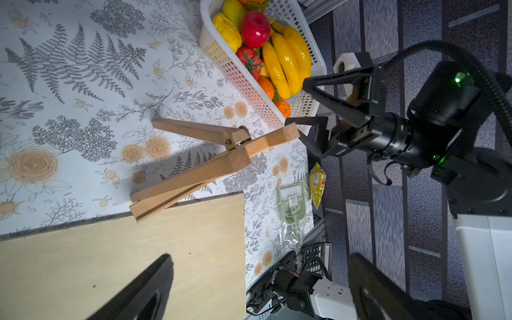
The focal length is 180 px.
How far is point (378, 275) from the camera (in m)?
0.076
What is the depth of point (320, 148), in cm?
30.0
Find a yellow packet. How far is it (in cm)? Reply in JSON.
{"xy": [316, 180], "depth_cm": 63.1}
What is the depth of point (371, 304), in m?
0.079
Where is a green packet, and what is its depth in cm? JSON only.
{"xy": [291, 202], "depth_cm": 58.6}
